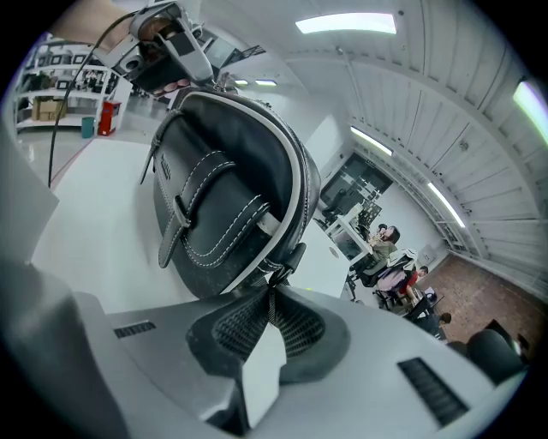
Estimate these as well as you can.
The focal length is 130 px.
Compute the depth of the surface at <382, 184> in camera coordinates. I need it in cm. No need to be exact.
~353cm
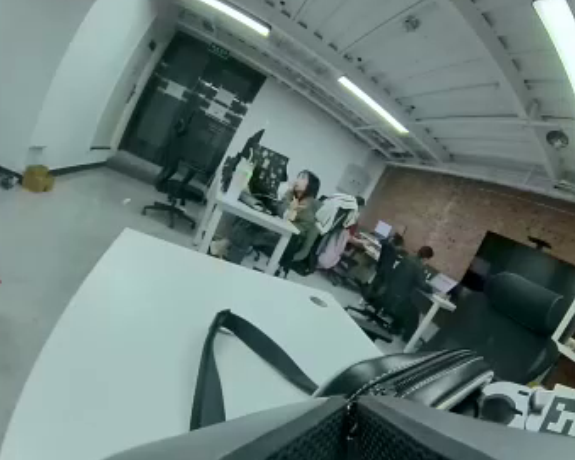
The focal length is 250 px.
Compute the depth of the surface at <418, 119> in camera coordinates. I need it in cm. No need to be exact.
~342cm
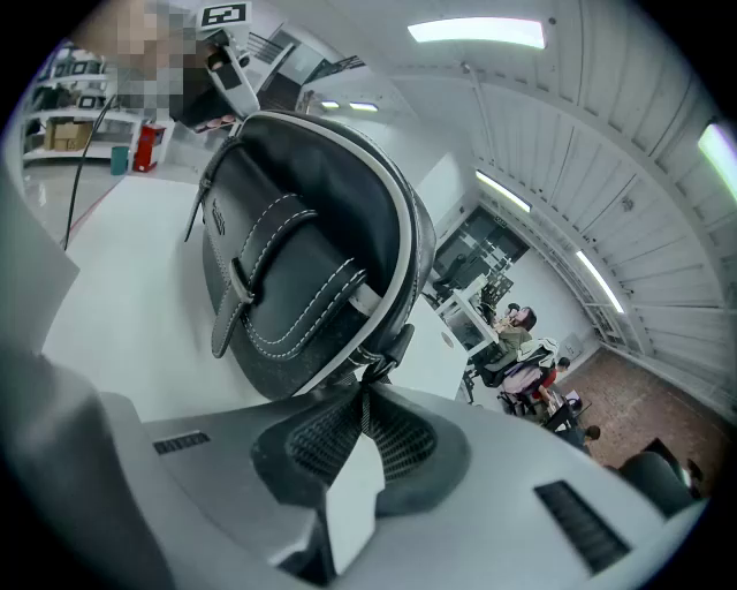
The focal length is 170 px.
Compute the depth of the surface at <473, 209> in camera coordinates. I need it in cm. No need to be exact.
~407cm
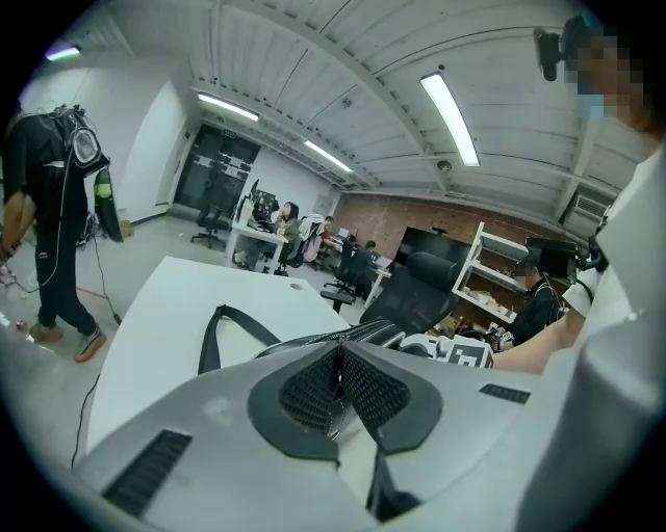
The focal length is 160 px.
Compute the depth of the surface at <231, 273> in camera coordinates. I need it in cm. No need to be exact.
~51cm
